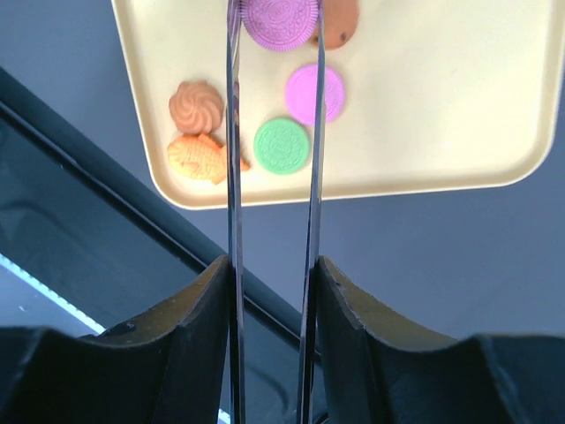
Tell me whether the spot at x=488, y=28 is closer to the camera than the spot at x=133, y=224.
yes

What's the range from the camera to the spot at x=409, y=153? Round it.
approx. 0.27 m

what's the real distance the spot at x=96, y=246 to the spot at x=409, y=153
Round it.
approx. 0.29 m

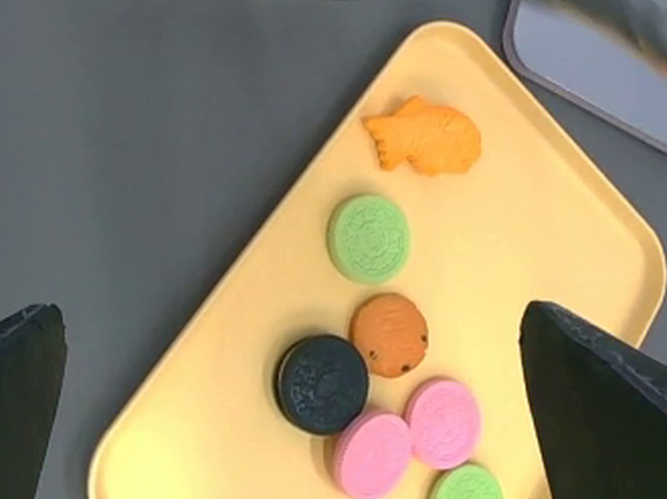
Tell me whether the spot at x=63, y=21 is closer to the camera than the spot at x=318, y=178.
yes

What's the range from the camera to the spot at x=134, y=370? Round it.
approx. 0.34 m

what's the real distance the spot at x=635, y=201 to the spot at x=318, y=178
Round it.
approx. 0.22 m

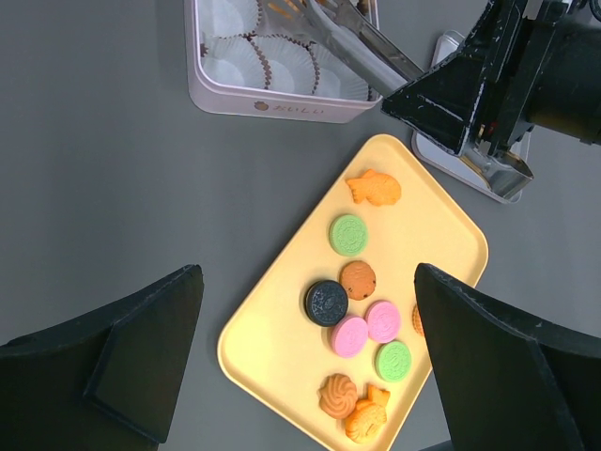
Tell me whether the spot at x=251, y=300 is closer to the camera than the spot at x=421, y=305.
no

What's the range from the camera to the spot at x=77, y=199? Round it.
approx. 0.29 m

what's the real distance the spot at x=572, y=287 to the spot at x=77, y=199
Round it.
approx. 0.65 m

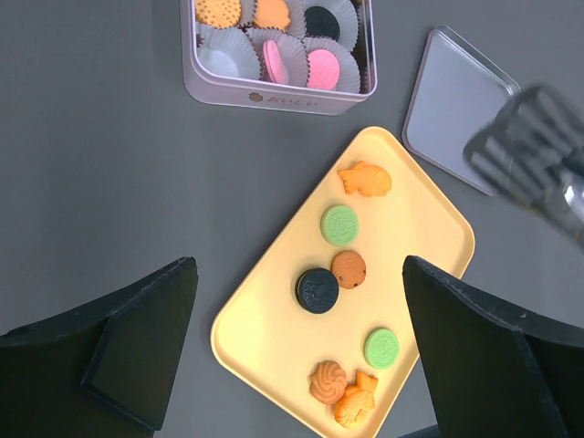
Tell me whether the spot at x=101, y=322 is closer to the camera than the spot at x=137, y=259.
yes

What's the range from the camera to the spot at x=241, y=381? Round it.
approx. 0.33 m

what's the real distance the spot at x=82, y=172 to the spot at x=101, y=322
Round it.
approx. 0.26 m

